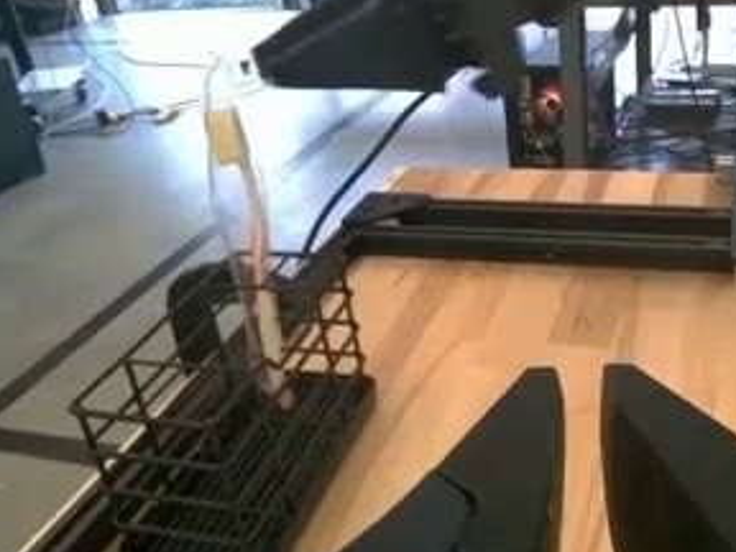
(1) Say the depth of the spot at (93,139). Answer in centimetres. Leave out the unit.
Solution: 408
(2) So how far away from us is the spot at (72,162) in this picture? Answer in centimetres. Leave out the unit.
Solution: 384
(3) Find the distance between the spot at (93,139) and the spot at (632,31). Answer in centimetres. Leave out the unit.
Solution: 255
(4) How far is the spot at (129,333) from me, looking through this camera? Answer in centimetres. Leave out the unit.
Solution: 242
(5) Q: distance between the spot at (578,52) and the spot at (72,162)? Answer in centimetres. Leave out the unit.
Solution: 273
(6) Identify whichever of the spot at (632,31) and the spot at (195,514) lies farther from the camera.
Solution: spot at (632,31)
(7) Could you estimate how far the spot at (85,290) is from the camera? Answer in centimetres. Leave out the unit.
Solution: 272
(8) I want to know how far the spot at (578,52) is from the camera. Answer in centimetres. Leave out the unit.
Solution: 171
